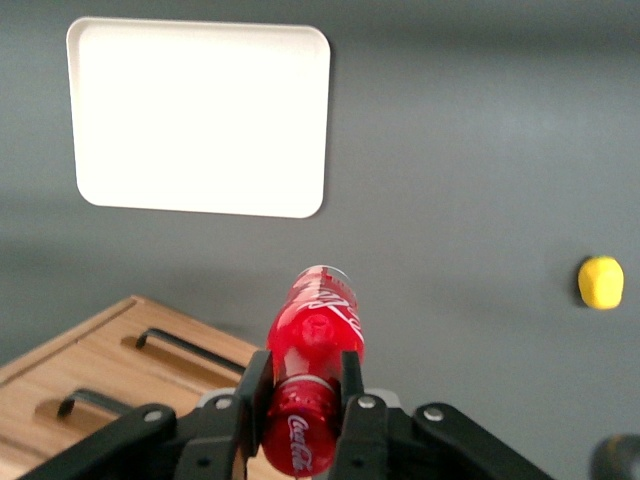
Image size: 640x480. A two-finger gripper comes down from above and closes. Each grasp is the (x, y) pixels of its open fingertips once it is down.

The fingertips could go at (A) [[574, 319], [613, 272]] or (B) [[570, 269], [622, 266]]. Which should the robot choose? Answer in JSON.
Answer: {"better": "B", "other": "finger_hits_object"}

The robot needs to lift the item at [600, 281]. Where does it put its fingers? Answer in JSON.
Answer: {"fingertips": [[584, 306], [606, 252]]}

